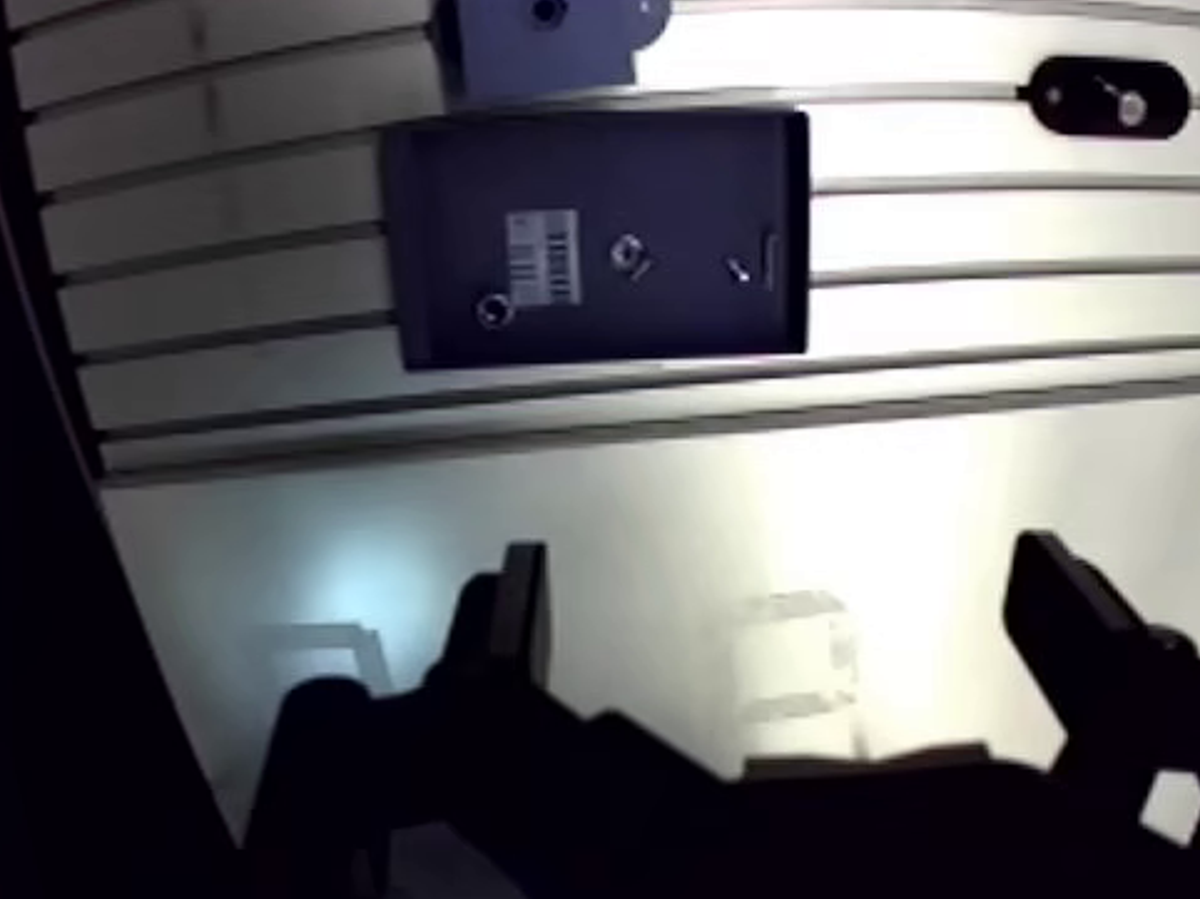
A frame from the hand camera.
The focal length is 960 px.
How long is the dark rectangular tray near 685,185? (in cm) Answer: 21.1cm
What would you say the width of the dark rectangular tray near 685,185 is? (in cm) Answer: 12.9cm
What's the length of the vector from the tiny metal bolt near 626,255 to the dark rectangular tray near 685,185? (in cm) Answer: 4.8cm
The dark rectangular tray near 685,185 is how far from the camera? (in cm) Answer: 47.3cm
